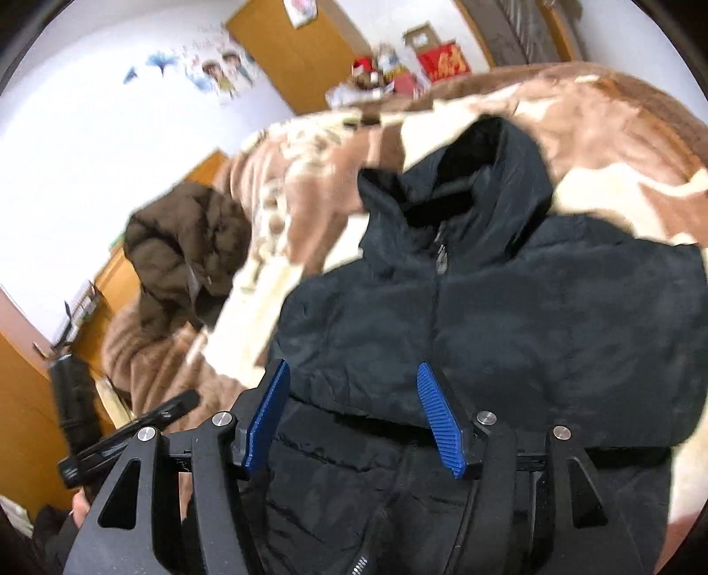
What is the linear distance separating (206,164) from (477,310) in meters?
1.677

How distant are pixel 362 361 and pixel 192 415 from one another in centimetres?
39.5

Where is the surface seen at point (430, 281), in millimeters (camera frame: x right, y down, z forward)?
(85, -16, 286)

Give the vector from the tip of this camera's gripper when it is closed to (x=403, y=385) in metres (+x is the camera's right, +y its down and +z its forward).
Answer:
(0.046, 0.044, 0.106)

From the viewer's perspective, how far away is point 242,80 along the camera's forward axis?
1.580 meters

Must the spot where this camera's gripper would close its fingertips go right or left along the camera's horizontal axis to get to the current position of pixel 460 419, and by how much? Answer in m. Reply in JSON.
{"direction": "right", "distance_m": 0.032}

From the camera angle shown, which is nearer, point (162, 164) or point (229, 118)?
point (162, 164)

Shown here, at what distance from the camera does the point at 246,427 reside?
0.070 m

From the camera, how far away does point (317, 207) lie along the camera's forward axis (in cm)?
59.5

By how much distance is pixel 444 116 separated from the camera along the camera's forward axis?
0.498m

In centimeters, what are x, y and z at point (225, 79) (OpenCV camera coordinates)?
(-99.8, -171.6, 145.9)

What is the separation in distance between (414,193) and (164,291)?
690 mm

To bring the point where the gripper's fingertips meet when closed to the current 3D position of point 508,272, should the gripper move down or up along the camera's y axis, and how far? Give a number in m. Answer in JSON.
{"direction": "up", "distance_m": 0.059}

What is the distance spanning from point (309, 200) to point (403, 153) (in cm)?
24.0

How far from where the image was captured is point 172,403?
0.615 feet

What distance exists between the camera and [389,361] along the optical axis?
25.9 centimetres

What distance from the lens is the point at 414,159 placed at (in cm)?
51.9

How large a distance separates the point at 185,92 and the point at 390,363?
214.7 centimetres

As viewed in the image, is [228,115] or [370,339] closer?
[370,339]

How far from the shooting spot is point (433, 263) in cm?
29.4

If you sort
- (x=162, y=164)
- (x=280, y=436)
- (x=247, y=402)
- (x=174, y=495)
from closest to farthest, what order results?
(x=174, y=495) < (x=247, y=402) < (x=280, y=436) < (x=162, y=164)

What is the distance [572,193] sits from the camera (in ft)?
0.857

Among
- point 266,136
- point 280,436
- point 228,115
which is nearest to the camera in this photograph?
point 280,436

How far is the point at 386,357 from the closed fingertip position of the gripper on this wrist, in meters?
0.140

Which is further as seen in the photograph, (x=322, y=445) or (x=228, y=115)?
(x=228, y=115)

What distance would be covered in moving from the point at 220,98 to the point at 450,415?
2.298 metres

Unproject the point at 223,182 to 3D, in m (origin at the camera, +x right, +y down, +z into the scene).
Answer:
(-0.455, -0.404, 0.824)
